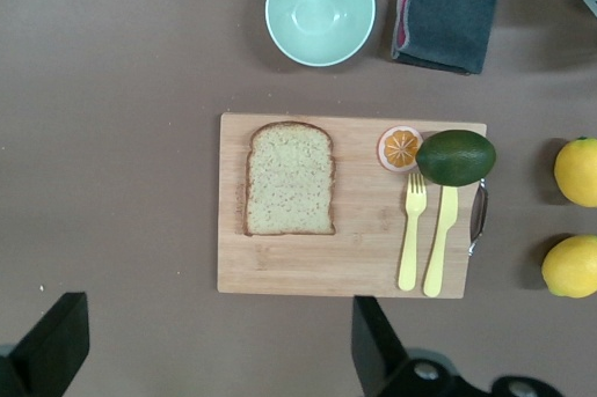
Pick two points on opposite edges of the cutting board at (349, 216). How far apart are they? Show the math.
Actual span ~ 23.6 cm
Opposite edges: (346, 295), (353, 118)
Apparent span = sqrt((353 - 346)**2 + (295 - 118)**2) = 177 px
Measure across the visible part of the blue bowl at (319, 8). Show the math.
Actual span ~ 11.9 cm
Opposite edges: (266, 9), (375, 9)
Apparent span = 375 - 266 = 109 px
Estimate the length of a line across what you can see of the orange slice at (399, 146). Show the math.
Actual span ~ 5.7 cm
Opposite edges: (392, 171), (405, 126)
Apparent span = sqrt((405 - 392)**2 + (171 - 126)**2) = 47 px
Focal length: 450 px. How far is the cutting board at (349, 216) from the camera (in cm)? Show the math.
Depth = focal length * actual span / apparent span = 450 * 23.6 / 177 = 60.0 cm
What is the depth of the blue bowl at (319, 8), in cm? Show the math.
Depth = focal length * actual span / apparent span = 450 * 11.9 / 109 = 49.1 cm
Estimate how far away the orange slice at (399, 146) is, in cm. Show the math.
Depth = focal length * actual span / apparent span = 450 * 5.7 / 47 = 54.6 cm
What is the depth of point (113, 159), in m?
0.57
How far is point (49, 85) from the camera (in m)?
0.56
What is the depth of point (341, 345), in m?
0.62
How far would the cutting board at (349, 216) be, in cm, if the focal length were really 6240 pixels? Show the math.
Depth = focal length * actual span / apparent span = 6240 * 23.6 / 177 = 832.0 cm
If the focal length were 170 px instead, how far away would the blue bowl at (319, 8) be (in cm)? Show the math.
Depth = focal length * actual span / apparent span = 170 * 11.9 / 109 = 18.6 cm
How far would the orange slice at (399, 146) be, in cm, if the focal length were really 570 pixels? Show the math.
Depth = focal length * actual span / apparent span = 570 * 5.7 / 47 = 69.1 cm
